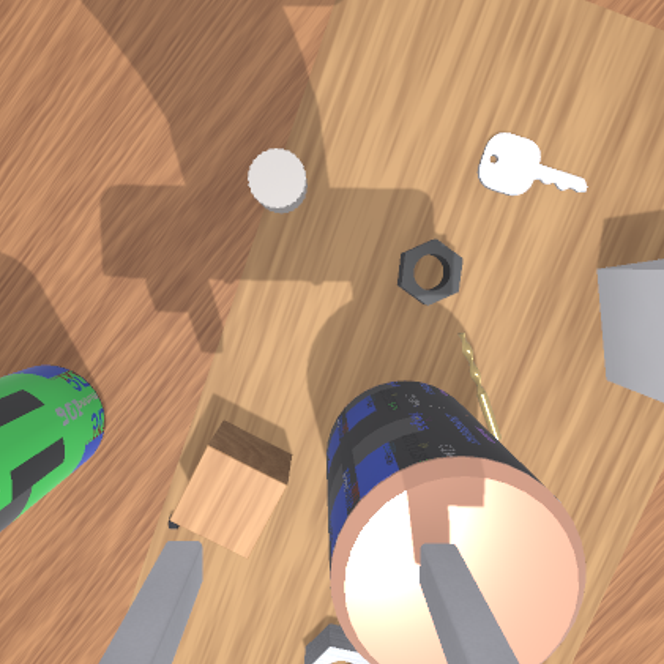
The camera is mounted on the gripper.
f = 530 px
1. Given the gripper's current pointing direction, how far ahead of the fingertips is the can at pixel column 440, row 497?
5 mm
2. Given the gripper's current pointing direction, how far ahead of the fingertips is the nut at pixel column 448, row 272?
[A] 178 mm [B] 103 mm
B
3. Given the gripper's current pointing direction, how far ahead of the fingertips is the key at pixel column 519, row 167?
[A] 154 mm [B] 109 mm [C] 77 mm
B
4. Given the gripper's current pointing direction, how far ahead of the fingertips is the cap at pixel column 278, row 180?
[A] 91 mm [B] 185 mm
A
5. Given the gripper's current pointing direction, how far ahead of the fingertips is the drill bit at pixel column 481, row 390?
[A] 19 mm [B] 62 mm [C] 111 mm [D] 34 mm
C
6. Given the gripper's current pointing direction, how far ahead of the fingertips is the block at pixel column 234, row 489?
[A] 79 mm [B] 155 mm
A
